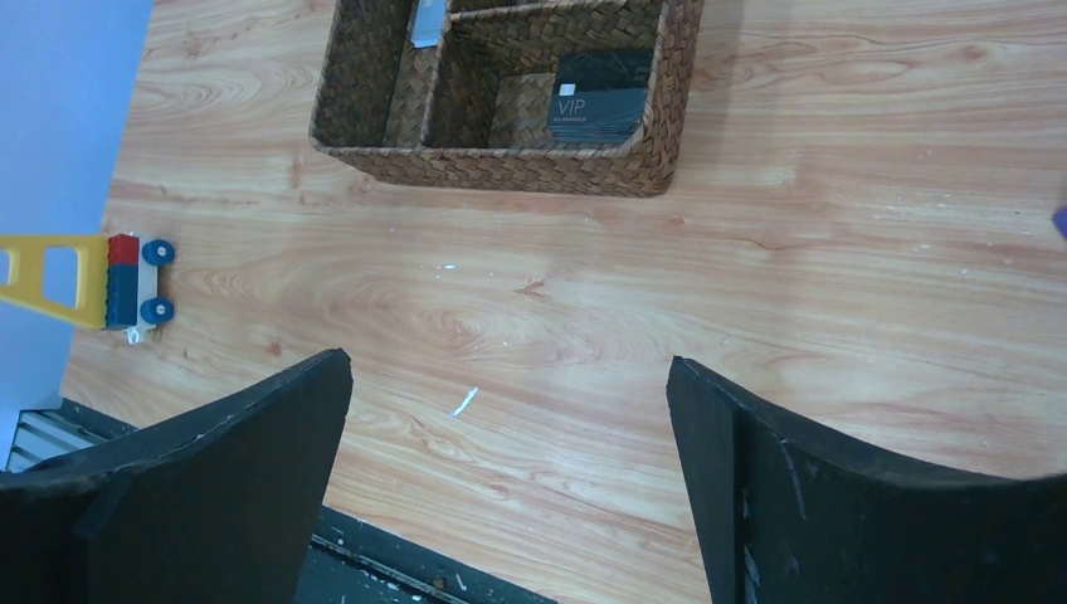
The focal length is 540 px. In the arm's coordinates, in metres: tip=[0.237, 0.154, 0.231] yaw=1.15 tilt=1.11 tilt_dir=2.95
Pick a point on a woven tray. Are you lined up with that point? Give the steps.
Woven tray: pixel (432, 113)
Spot straight below the gripper: (664, 382)
Gap right in the picture ≈ -0.128 m
Gap up in the picture ≈ 0.177 m
Picture right, in the arm's axes = (cos(yaw), sin(yaw)) = (cos(1.15), sin(1.15)) = (0.408, 0.913)
Picture up, in the arm's axes = (-sin(yaw), cos(yaw)) = (-0.913, 0.408)
Move = gap right * picture right + gap up * picture up = -0.128 * (0.408, 0.913) + 0.177 * (-0.913, 0.408) = (-0.214, -0.045) m
New position = tip + move = (0.237, 0.154) + (-0.214, -0.045) = (0.023, 0.109) m
Length of the move = sqrt((-0.214)^2 + (-0.045)^2) = 0.219 m
Lined up (within 0.02 m)? 0.219 >= 0.02, so no
